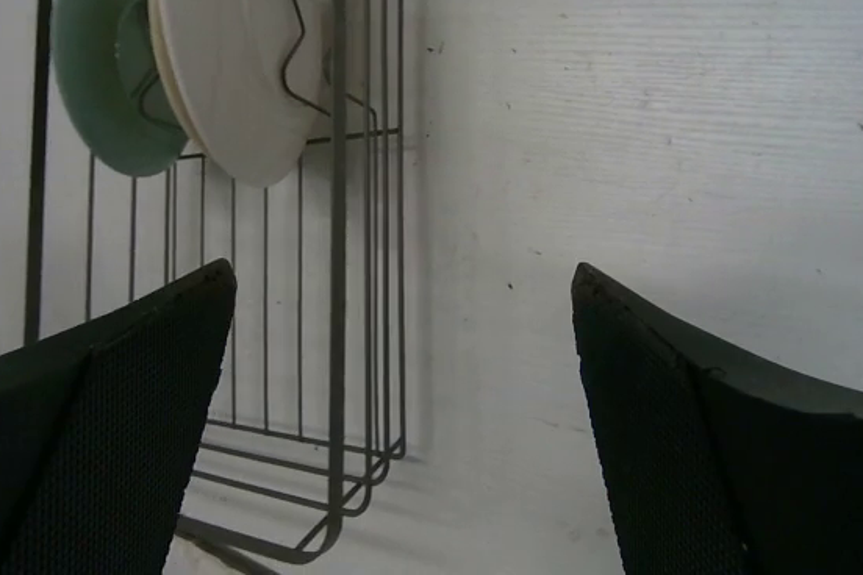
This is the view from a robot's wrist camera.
> In a top-bottom mirrored copy of this photo, which side shows the teal plate seen at <111, 91>, left or right?
A: left
B: right
A: left
> To push the white plate seen at <227, 11> off the nearer of the photo's left and right edges, which side of it do I poke, left or right?
A: right
B: left
A: right
